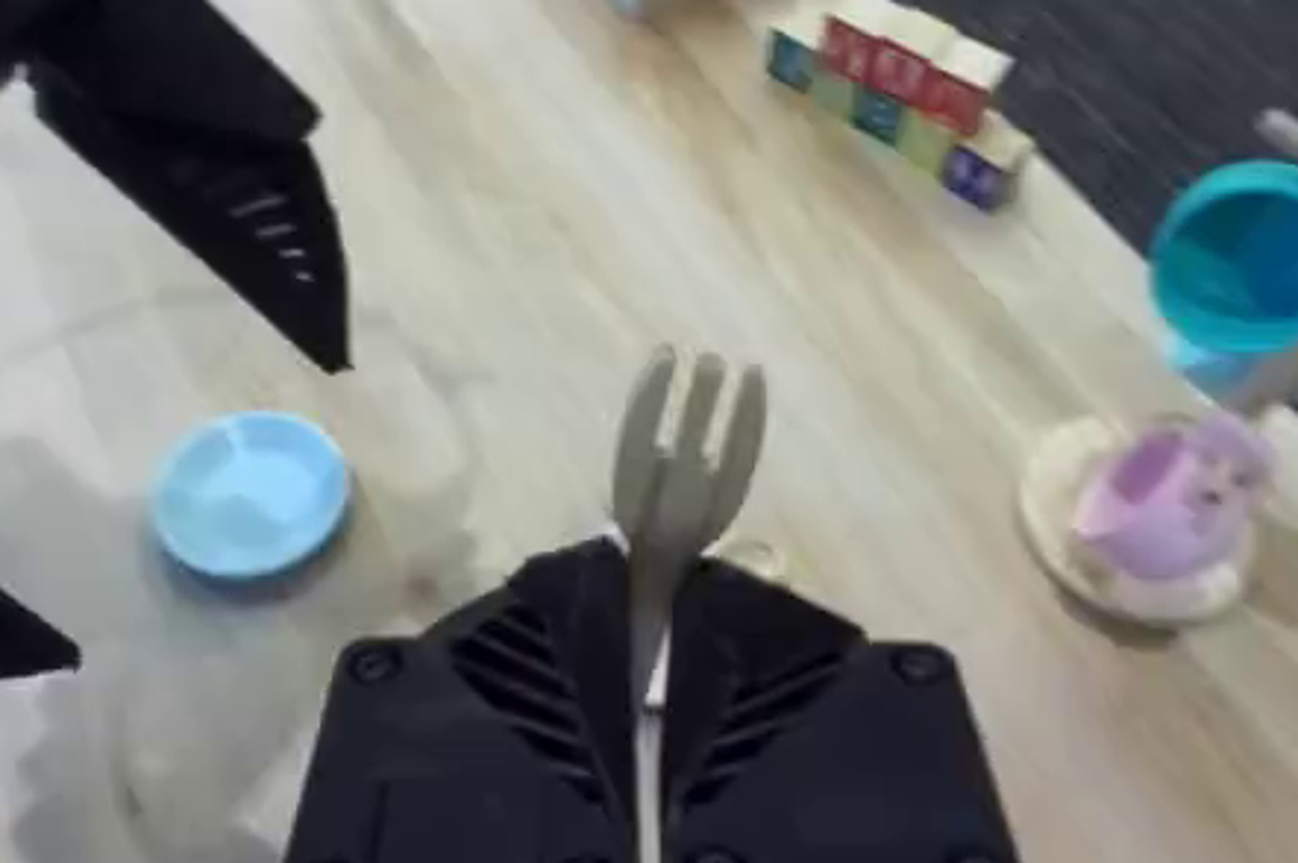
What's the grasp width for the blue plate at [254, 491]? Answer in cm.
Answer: 8.1 cm
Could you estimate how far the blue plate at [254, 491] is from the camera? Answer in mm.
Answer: 451 mm
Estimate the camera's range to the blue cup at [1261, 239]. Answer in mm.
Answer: 342 mm
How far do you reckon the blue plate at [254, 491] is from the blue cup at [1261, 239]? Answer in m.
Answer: 0.384 m
